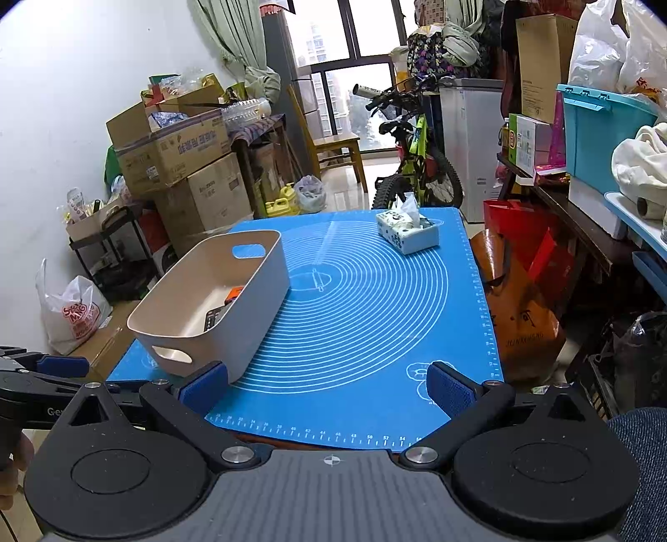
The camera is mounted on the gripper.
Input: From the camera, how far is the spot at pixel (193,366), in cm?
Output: 42.1 centimeters, roughly.
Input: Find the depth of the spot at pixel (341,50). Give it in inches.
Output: Around 100.7 inches.
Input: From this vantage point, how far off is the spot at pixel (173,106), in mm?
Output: I'd estimate 1186 millimeters.
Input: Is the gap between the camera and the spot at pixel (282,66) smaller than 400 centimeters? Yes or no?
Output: yes
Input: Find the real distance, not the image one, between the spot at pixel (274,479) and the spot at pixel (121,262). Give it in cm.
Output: About 149.4 centimeters.
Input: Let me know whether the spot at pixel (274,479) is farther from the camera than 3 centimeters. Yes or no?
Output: yes
